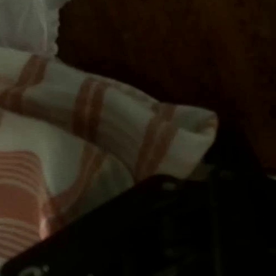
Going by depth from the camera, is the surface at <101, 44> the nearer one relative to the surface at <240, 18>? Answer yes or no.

No.

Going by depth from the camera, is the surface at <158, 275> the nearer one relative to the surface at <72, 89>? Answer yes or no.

Yes.

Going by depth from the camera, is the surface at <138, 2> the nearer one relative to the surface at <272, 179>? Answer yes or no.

No.

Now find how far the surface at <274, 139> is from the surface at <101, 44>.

roughly 3.1 inches

